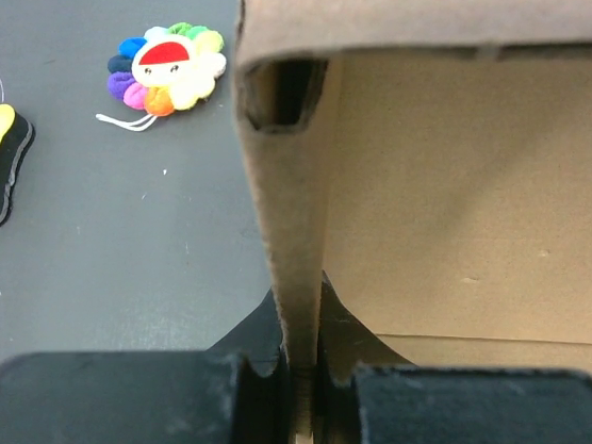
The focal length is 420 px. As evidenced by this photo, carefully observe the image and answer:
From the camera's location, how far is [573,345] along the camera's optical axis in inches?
7.39

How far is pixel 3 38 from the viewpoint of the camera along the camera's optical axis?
0.932 feet

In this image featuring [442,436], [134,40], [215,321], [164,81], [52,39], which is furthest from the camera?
[52,39]

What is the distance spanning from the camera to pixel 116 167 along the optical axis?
0.25 meters

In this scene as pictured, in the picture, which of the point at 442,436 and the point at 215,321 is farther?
the point at 215,321

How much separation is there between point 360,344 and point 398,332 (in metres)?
0.12

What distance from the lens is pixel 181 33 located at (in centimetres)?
25.3

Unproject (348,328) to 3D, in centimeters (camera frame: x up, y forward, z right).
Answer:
(-2.4, 9.2, 1.2)

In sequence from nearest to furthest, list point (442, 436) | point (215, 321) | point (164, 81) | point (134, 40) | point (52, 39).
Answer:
1. point (442, 436)
2. point (215, 321)
3. point (164, 81)
4. point (134, 40)
5. point (52, 39)

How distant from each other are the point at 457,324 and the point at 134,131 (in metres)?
0.21

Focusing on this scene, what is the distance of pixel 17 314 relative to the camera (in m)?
0.23

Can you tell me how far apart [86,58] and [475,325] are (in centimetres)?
28.0

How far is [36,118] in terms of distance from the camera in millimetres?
262

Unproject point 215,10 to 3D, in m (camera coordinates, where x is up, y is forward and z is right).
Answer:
(0.139, 0.273, -0.053)

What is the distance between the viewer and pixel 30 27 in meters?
0.28

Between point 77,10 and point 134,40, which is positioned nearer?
point 134,40

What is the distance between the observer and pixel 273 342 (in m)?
0.08

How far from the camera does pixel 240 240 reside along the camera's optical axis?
22.5 centimetres

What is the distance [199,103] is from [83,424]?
242 mm

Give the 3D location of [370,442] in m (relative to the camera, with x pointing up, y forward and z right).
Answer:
(-0.016, 0.030, 0.005)

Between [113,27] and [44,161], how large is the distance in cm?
10.1

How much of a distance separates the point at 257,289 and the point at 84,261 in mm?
99

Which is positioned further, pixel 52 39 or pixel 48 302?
pixel 52 39
